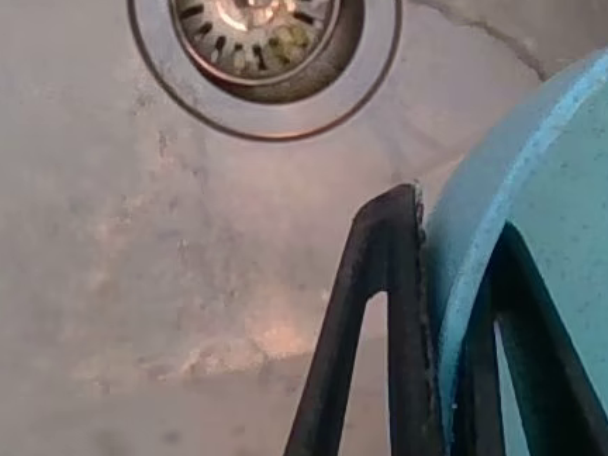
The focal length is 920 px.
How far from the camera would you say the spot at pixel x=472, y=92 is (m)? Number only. 0.428
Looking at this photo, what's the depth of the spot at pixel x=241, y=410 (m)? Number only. 0.391
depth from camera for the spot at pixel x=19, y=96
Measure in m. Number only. 0.371
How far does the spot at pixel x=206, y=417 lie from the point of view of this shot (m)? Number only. 0.387
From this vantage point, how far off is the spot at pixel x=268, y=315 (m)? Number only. 0.398
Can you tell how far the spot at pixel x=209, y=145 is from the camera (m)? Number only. 0.394
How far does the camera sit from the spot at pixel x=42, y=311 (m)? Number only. 0.373
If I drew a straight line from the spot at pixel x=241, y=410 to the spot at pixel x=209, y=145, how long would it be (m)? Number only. 0.115
